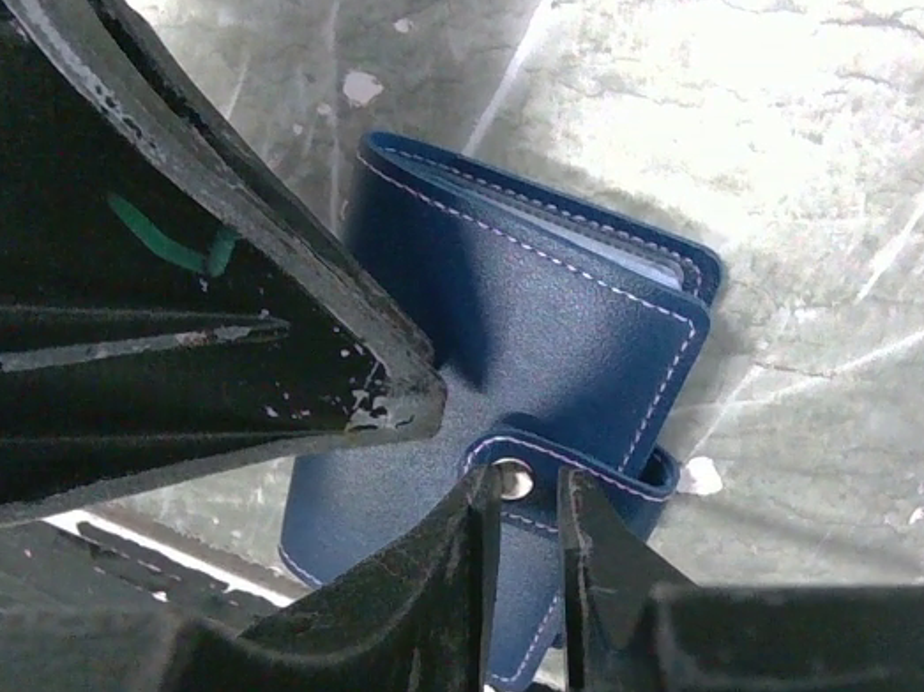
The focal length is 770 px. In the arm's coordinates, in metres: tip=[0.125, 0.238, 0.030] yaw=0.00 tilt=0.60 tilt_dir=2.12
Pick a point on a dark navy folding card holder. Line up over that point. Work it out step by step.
Dark navy folding card holder: pixel (557, 295)
Spot straight below the gripper: (533, 478)
Gap right in the image ≈ 0.004 m
Gap up in the image ≈ 0.037 m
Image right, in the arm's axes = (cos(yaw), sin(yaw)) = (cos(0.00), sin(0.00)) = (1.000, 0.000)
Image up, in the arm's axes = (-sin(yaw), cos(yaw)) = (0.000, 1.000)
Move = gap right × image right + gap up × image up = 0.004 × (1.000, 0.000) + 0.037 × (0.000, 1.000) = (0.004, 0.037) m
Goal = tip + move = (0.125, 0.238) + (0.004, 0.037) = (0.129, 0.275) m
Length of the move = √(0.004² + 0.037²) = 0.037 m
Lined up to begin with (within 0.02 m)? 0.037 ≥ 0.02, so no
